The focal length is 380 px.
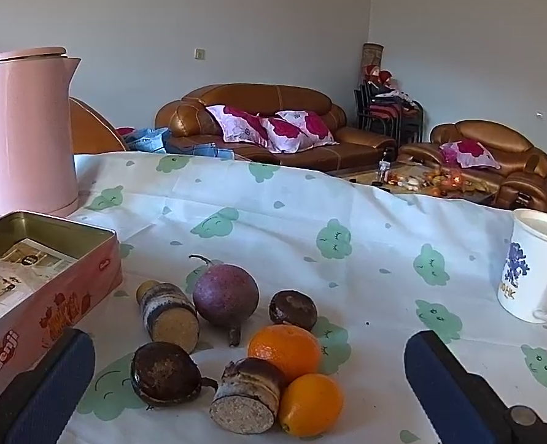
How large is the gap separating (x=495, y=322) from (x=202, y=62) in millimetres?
3063

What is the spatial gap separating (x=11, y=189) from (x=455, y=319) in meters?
0.53

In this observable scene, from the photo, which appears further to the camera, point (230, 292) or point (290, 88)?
point (290, 88)

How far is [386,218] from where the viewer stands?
458mm

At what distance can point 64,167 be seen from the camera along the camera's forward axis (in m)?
0.45

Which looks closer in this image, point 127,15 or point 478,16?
point 127,15

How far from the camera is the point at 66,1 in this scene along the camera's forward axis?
6.412 feet

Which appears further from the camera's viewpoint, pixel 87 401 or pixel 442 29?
pixel 442 29

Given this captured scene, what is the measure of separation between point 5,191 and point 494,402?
1.722 ft

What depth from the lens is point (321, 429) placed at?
0.19 m

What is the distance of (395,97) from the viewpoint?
3938 millimetres

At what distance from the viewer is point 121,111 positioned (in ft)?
8.36

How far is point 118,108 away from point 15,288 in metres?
2.57

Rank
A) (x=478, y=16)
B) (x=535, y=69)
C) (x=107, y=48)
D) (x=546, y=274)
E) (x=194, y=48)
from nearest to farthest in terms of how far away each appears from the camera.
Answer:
(x=546, y=274) < (x=107, y=48) < (x=194, y=48) < (x=535, y=69) < (x=478, y=16)

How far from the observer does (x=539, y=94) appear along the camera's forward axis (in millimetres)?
3140

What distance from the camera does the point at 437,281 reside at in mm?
391

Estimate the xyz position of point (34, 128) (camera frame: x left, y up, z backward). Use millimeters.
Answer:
(298, 119, -393)

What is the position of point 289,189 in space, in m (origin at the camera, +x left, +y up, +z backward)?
(-0.021, 0.043, -0.497)

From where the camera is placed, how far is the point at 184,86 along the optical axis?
286.4 centimetres

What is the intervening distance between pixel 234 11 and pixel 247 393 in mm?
3401

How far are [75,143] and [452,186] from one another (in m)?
1.90

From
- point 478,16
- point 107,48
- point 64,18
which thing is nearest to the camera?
point 64,18

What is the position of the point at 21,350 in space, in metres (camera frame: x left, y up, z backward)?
(0.170, -0.088, -0.203)
